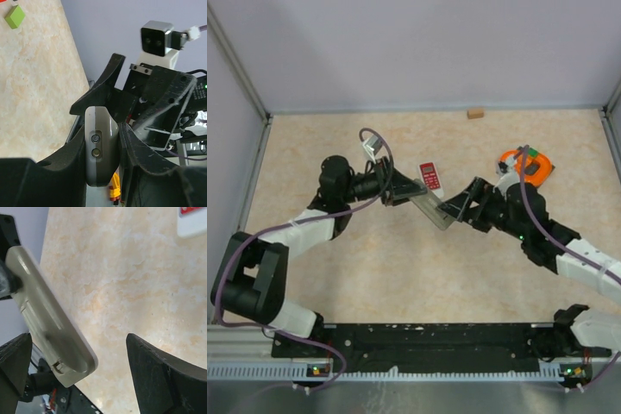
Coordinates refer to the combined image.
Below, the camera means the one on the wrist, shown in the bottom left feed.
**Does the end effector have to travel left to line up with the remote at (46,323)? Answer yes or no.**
yes

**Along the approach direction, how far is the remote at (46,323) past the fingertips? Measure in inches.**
approximately 0.4 inches

